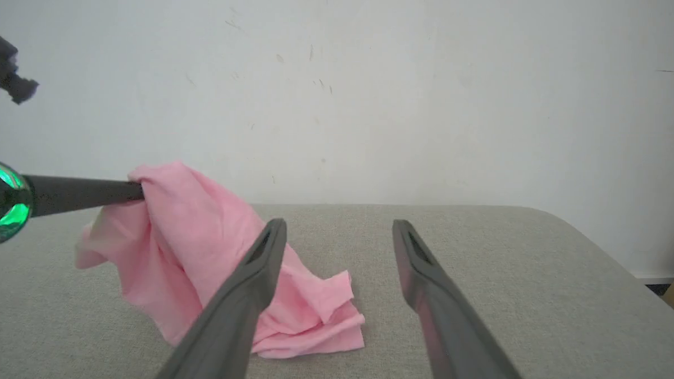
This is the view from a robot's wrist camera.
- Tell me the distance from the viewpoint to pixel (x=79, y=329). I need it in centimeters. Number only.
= 26.4
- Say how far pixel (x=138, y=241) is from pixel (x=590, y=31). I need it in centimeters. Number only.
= 72.2
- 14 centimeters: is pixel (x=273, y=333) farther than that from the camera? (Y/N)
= Y
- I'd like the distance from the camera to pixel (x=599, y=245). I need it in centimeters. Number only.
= 65.3
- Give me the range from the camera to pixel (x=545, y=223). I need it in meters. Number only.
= 0.436
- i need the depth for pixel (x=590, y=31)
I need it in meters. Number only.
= 0.463
